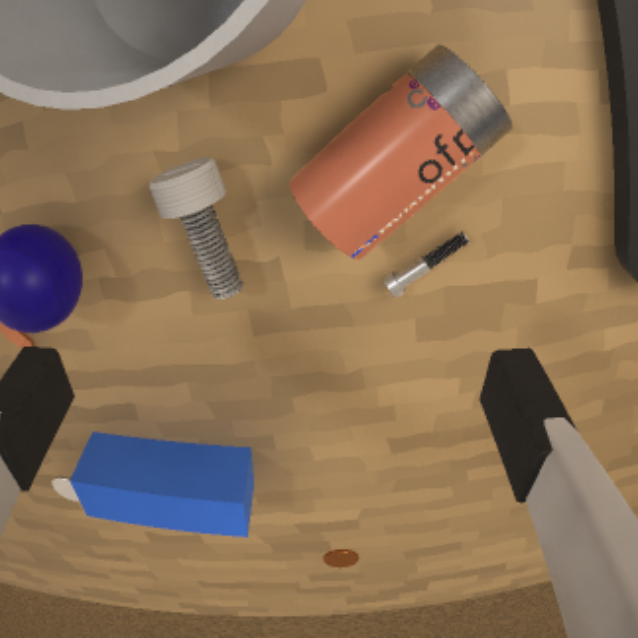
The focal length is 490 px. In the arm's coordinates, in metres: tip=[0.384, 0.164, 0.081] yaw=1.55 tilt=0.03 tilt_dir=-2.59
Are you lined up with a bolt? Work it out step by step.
Bolt: pixel (199, 225)
Spot straight below the gripper: (287, 248)
Error right in the image ~ -0.026 m
Error up in the image ~ 0.015 m
Image right, in the arm's axes = (cos(yaw), sin(yaw)) = (cos(1.55), sin(1.55)) = (0.021, 1.000)
Image up, in the arm's axes = (-sin(yaw), cos(yaw)) = (-1.000, 0.021)
Move = error right * image right + error up * image up = -0.026 * (0.021, 1.000) + 0.015 * (-1.000, 0.021) = (-0.016, -0.026) m
New position = tip + move = (0.384, 0.164) + (-0.016, -0.026) = (0.368, 0.138) m
Length of the move = sqrt((-0.016)**2 + (-0.026)**2) = 0.031 m
Lined up (within 0.02 m)? 0.031 >= 0.02, so no
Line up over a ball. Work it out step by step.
Ball: pixel (30, 278)
Spot straight below the gripper: (287, 248)
Error right in the image ~ -0.082 m
Error up in the image ~ 0.005 m (as if seen from straight overhead; perspective puts the point's pixel below the landing spot)
Image right, in the arm's axes = (cos(yaw), sin(yaw)) = (cos(1.55), sin(1.55)) = (0.021, 1.000)
Image up, in the arm's axes = (-sin(yaw), cos(yaw)) = (-1.000, 0.021)
Move = error right * image right + error up * image up = -0.082 * (0.021, 1.000) + 0.005 * (-1.000, 0.021) = (-0.007, -0.082) m
New position = tip + move = (0.384, 0.164) + (-0.007, -0.082) = (0.377, 0.082) m
Length of the move = sqrt((-0.007)**2 + (-0.082)**2) = 0.082 m
Lined up already (within 0.02 m)? 0.082 >= 0.02, so no
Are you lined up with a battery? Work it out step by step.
Battery: pixel (400, 152)
Spot straight below the gripper: (287, 248)
Error right in the image ~ 0.033 m
Error up in the image ~ 0.043 m
Image right, in the arm's axes = (cos(yaw), sin(yaw)) = (cos(1.55), sin(1.55)) = (0.021, 1.000)
Image up, in the arm's axes = (-sin(yaw), cos(yaw)) = (-1.000, 0.021)
Move = error right * image right + error up * image up = 0.033 * (0.021, 1.000) + 0.043 * (-1.000, 0.021) = (-0.042, 0.034) m
New position = tip + move = (0.384, 0.164) + (-0.042, 0.034) = (0.342, 0.198) m
Length of the move = sqrt((-0.042)**2 + 0.034**2) = 0.054 m
Lined up (within 0.02 m)? 0.054 >= 0.02, so no
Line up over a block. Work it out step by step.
Block: pixel (166, 483)
Spot straight below the gripper: (287, 248)
Error right in the image ~ -0.056 m
Error up in the image ~ -0.103 m
Image right, in the arm's axes = (cos(yaw), sin(yaw)) = (cos(1.55), sin(1.55)) = (0.021, 1.000)
Image up, in the arm's axes = (-sin(yaw), cos(yaw)) = (-1.000, 0.021)
Move = error right * image right + error up * image up = -0.056 * (0.021, 1.000) + (-0.103) * (-1.000, 0.021) = (0.102, -0.058) m
New position = tip + move = (0.384, 0.164) + (0.102, -0.058) = (0.486, 0.106) m
Length of the move = sqrt(0.102**2 + (-0.058)**2) = 0.117 m
Lined up already (within 0.02 m)? 0.117 >= 0.02, so no
